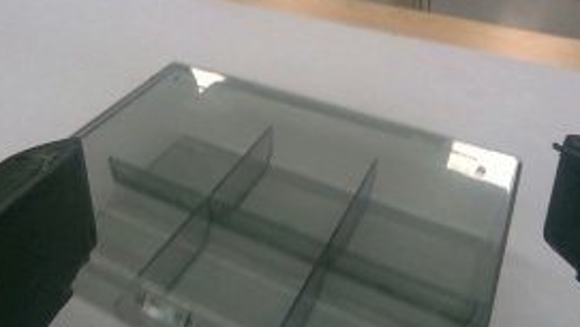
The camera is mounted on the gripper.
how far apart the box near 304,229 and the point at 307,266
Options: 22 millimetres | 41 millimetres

22 millimetres

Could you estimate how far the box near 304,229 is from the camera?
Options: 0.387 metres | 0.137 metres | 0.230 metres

0.230 metres

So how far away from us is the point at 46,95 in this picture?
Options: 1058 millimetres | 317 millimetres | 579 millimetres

317 millimetres

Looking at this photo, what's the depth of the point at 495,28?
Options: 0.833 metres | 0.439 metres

0.439 metres

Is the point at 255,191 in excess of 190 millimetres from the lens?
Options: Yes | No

Yes

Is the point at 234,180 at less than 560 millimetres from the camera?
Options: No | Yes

Yes

